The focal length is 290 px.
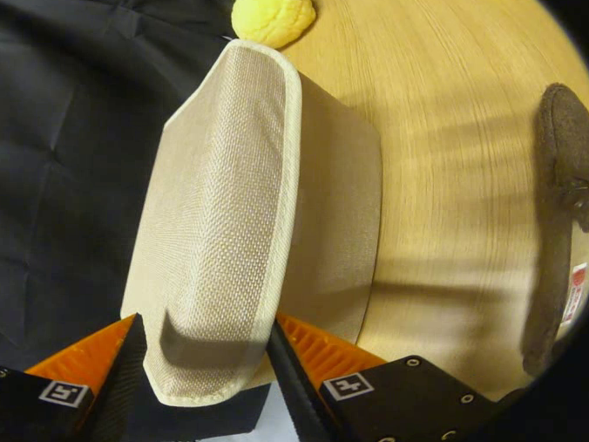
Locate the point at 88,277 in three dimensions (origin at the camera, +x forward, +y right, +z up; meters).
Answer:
(0.603, -0.529, -0.190)

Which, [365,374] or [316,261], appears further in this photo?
[316,261]

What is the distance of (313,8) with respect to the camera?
0.348 metres

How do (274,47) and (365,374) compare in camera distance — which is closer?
(365,374)

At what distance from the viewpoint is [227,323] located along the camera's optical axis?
119 mm

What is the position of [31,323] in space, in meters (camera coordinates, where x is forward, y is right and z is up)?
(0.485, -0.670, -0.355)

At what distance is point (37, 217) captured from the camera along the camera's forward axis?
0.497m

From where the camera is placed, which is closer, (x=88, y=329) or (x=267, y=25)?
(x=267, y=25)

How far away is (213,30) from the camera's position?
0.702 meters

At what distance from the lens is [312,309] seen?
18.7cm

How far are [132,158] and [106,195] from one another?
0.462 feet

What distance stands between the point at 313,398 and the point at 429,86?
1.012ft

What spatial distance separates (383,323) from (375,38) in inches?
14.55

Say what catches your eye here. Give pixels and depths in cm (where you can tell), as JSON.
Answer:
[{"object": "dark grey shoe", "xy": [570, 146]}, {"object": "yellow bun-shaped toy", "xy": [274, 12], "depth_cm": 33.5}, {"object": "wooden bench", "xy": [444, 93]}]

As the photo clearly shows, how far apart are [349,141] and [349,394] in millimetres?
206

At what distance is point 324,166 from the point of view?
0.637ft

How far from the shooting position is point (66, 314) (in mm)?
559

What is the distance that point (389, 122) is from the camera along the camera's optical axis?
0.282 metres
